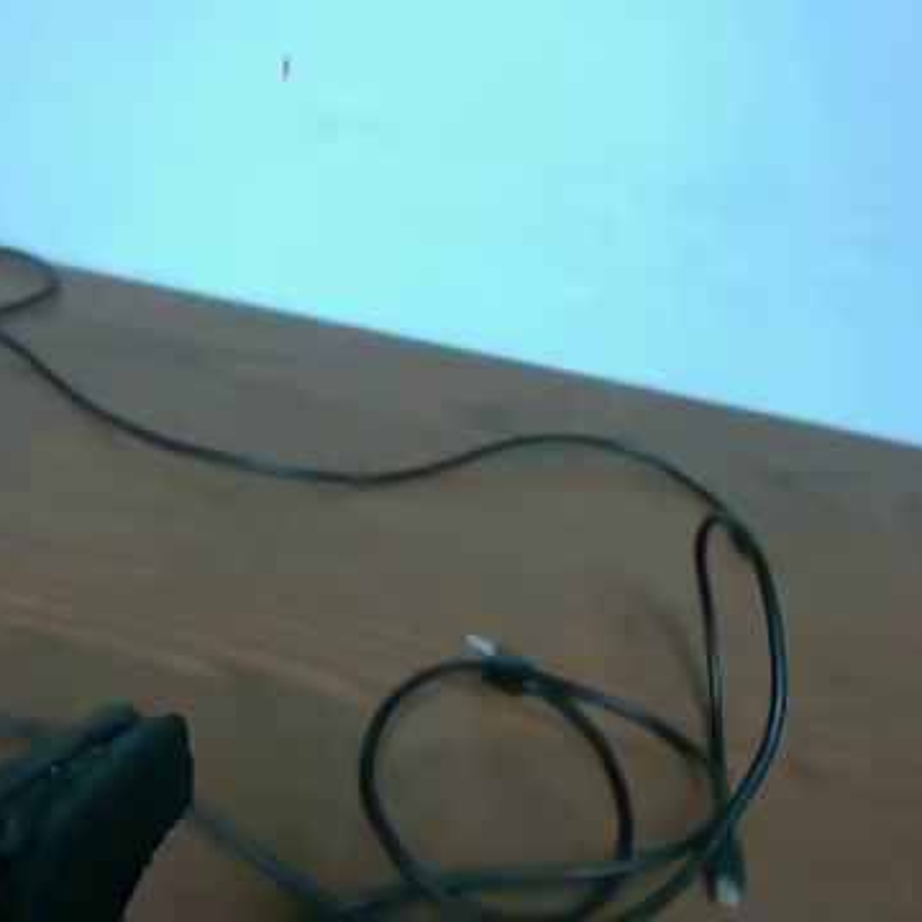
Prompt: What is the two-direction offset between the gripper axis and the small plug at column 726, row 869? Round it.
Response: The gripper should go 2 inches to the right and 7 inches down.

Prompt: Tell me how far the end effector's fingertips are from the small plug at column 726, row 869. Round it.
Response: Around 9 inches, I'd say.

